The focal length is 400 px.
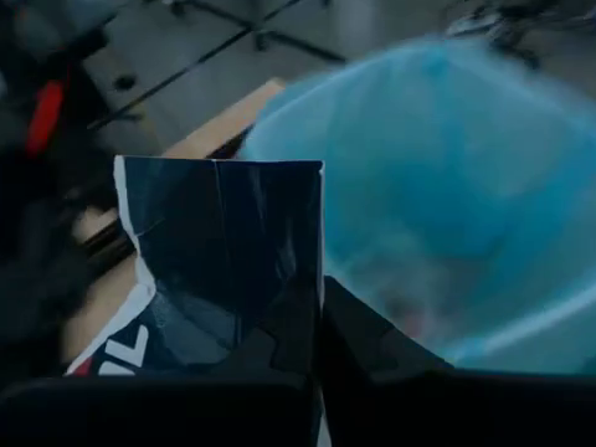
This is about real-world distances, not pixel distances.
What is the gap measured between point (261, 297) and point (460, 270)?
0.967ft

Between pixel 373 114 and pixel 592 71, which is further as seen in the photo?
pixel 592 71

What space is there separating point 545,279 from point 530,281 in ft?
0.067

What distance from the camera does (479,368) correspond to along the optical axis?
7.35 inches

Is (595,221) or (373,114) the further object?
(373,114)

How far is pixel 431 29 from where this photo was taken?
1.941 meters

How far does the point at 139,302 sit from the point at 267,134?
196 mm

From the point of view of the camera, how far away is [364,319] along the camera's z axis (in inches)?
3.09

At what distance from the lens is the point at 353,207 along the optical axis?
14.69 inches

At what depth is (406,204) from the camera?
1.224ft

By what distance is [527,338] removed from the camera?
0.185 m

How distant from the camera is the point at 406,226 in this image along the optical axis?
0.386 meters

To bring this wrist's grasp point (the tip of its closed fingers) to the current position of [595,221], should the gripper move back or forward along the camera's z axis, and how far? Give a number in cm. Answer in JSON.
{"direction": "forward", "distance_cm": 12.5}

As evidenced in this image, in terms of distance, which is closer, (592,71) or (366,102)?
(366,102)

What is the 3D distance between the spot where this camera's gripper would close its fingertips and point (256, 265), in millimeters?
19

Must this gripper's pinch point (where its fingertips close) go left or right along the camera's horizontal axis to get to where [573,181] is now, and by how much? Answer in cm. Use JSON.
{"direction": "right", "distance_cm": 15.9}

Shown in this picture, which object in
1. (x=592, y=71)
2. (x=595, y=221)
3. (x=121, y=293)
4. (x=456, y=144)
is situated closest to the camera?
(x=595, y=221)

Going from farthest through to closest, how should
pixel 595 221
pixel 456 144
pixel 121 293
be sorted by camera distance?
pixel 121 293, pixel 456 144, pixel 595 221

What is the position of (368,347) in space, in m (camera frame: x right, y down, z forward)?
(0.012, 0.021, 0.068)

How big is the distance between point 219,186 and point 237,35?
2.445m

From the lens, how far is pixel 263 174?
0.109 m

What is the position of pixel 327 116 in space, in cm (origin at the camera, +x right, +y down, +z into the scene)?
(2.2, -8.4, 31.7)

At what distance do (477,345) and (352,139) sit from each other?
199mm

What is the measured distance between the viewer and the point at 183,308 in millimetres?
128

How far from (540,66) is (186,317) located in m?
1.885

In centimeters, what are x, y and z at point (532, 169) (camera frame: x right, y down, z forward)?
(15.4, -3.6, 27.5)

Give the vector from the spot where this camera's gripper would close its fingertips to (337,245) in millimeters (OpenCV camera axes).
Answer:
(33, 2, 288)
